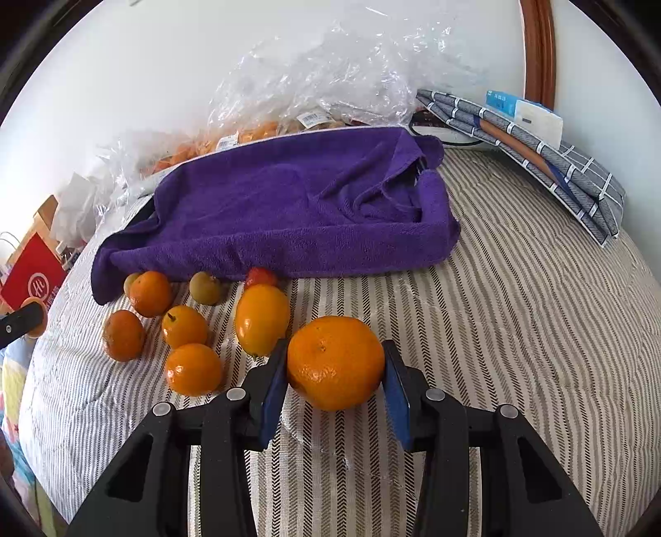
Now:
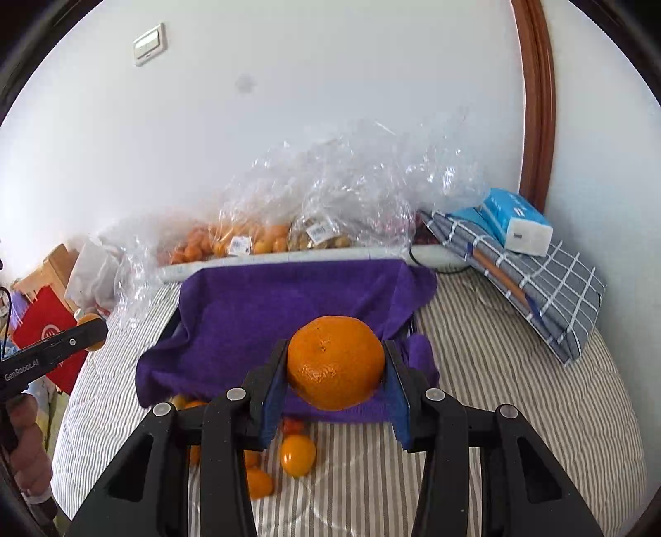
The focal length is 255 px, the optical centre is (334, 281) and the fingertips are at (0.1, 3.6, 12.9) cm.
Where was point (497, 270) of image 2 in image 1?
[509, 138]
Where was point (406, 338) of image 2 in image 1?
[414, 185]
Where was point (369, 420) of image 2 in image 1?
[372, 271]
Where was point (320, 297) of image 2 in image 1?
[311, 167]
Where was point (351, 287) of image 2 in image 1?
[347, 155]
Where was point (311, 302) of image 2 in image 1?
[300, 172]
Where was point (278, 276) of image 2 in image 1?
[264, 155]
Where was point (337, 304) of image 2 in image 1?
[329, 168]
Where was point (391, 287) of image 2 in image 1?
[391, 151]
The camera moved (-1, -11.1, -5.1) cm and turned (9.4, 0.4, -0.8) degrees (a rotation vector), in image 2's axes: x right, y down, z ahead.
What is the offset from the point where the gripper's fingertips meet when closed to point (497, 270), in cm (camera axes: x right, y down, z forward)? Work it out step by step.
Same point in image 1: (509, 138)
Lens distortion: too large to triangulate
Estimated depth ≈ 28.1 cm
Right of the camera ≈ 21.0 cm
Down from the camera ≈ -1.4 cm
From the fingertips = (right, down, depth) − fingertips = (21.0, -1.4, 28.1) − (0.1, 3.6, 12.9) = (20.9, -5.0, 15.2) cm
Would closing now pinch that exact spot? no
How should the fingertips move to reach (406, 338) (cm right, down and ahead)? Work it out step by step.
Same point in image 1: (414, 185)
Lens distortion: too large to triangulate
Estimated depth ≈ 26.3 cm
Right of the camera ≈ 7.7 cm
Down from the camera ≈ 6.2 cm
From the fingertips = (right, down, depth) − fingertips = (7.7, 6.2, 26.3) − (0.1, 3.6, 12.9) = (7.6, 2.6, 13.4) cm
Would closing now pinch that exact spot? no
